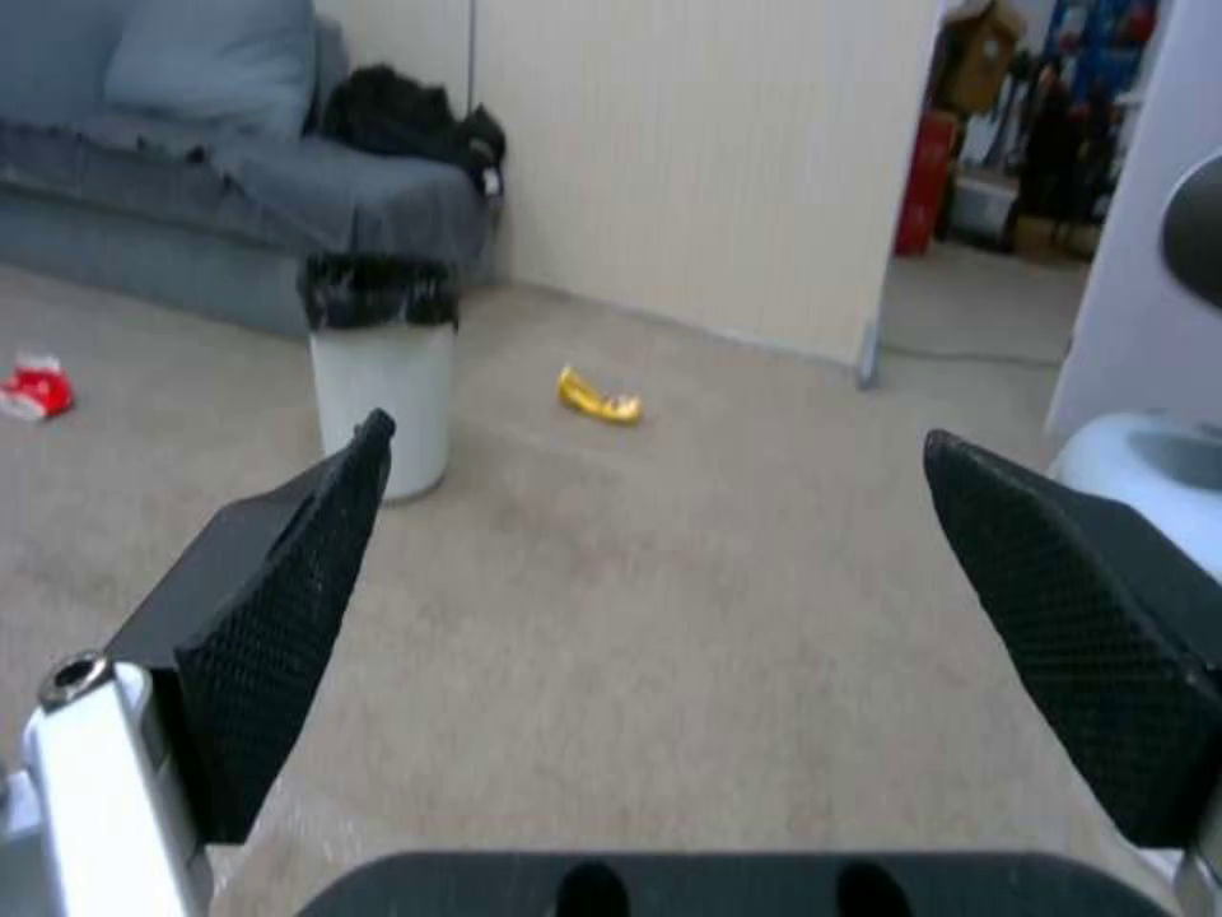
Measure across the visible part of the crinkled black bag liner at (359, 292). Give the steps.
Physical span ≈ 21.9 cm
Edge pixels: (301, 292), (457, 292)
Span in pixels = 457 − 301 = 156 px
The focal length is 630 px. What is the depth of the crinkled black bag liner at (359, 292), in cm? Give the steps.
Depth = focal length × physical span ÷ span in pixels = 630 × 21.9 ÷ 156 = 88.4 cm
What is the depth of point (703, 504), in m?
1.115
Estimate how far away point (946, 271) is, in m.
3.343
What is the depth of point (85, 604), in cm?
75.9
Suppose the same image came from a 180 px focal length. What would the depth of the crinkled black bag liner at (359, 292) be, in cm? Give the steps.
Depth = focal length × physical span ÷ span in pixels = 180 × 21.9 ÷ 156 = 25.3 cm
